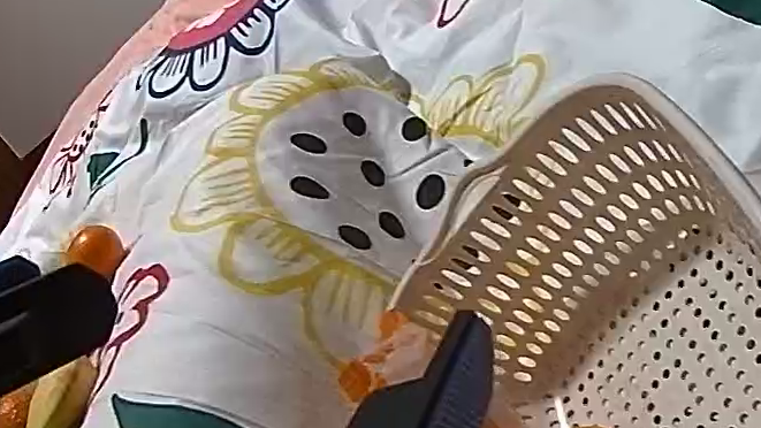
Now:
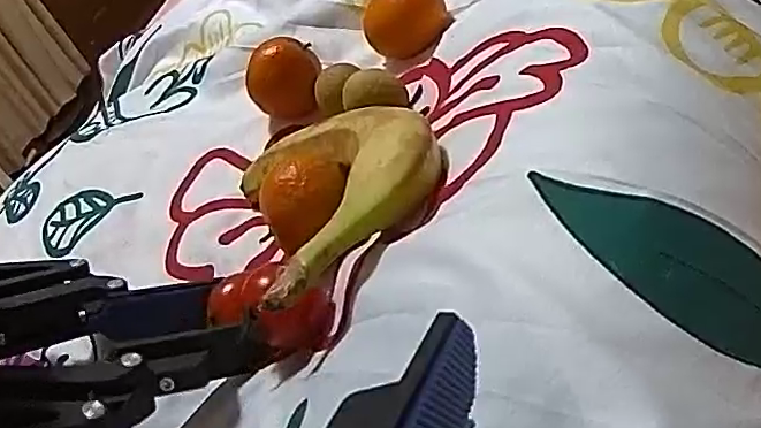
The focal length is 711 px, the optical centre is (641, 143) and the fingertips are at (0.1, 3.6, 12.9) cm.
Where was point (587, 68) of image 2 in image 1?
[164, 298]
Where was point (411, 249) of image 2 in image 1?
out of view
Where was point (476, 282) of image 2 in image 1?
out of view
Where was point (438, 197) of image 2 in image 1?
[82, 417]
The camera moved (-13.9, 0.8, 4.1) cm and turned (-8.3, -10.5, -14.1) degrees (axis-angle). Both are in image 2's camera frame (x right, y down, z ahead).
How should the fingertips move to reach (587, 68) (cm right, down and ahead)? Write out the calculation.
In image 1: (164, 298)
Lens distortion: too large to triangulate
Estimated depth ≈ 23.8 cm
Right of the camera = (x - centre x) * depth / focal length = (587 - 641) * 23.8 / 711 = -1.8 cm
Down from the camera = (y - centre y) * depth / focal length = (68 - 143) * 23.8 / 711 = -2.5 cm
Offset = (right, down, depth) - fingertips = (-1.8, -2.5, 23.8) - (0.1, 3.6, 12.9) = (-1.9, -6.1, 10.9) cm
Would closing now pinch that exact spot? no
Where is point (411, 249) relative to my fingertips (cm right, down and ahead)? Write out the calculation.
In image 1: out of view, so can't triangulate
Estimated depth ≈ 19.6 cm
Right of the camera ≈ -6.6 cm
Down from the camera ≈ 3.1 cm
Offset = (right, down, depth) - fingertips = (-6.6, 3.1, 19.6) - (0.1, 3.6, 12.9) = (-6.7, -0.5, 6.7) cm
Would closing now pinch that exact spot? no
